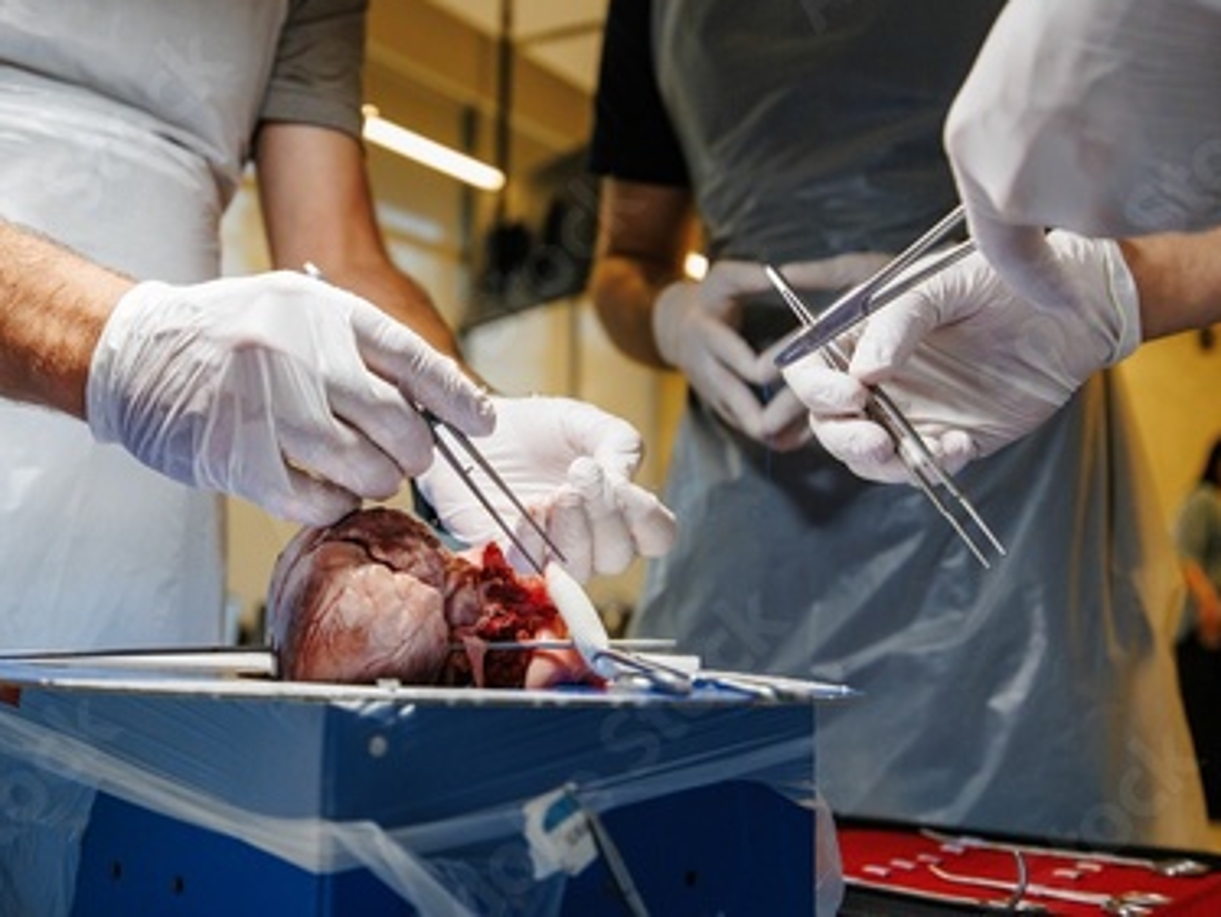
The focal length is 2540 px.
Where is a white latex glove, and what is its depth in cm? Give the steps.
Position in the image: (275, 393)
Edges: (93, 367), (488, 425)
Apparent size = sqrt((488 - 93)^2 + (425 - 367)^2) = 399 px
Actual size: about 17.4 cm
Depth = focal length * actual size / apparent size = 2540 * 17.4 / 399 = 110.8 cm
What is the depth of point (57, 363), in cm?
112.6
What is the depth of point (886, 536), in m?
1.556
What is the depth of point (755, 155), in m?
1.628
